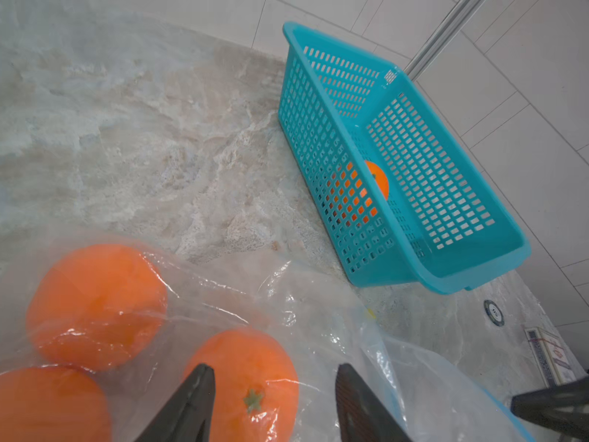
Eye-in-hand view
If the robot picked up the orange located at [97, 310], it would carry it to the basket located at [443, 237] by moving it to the right in the frame.
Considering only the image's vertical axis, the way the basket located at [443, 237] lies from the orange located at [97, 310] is up.
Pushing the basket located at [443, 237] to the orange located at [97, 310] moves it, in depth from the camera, closer
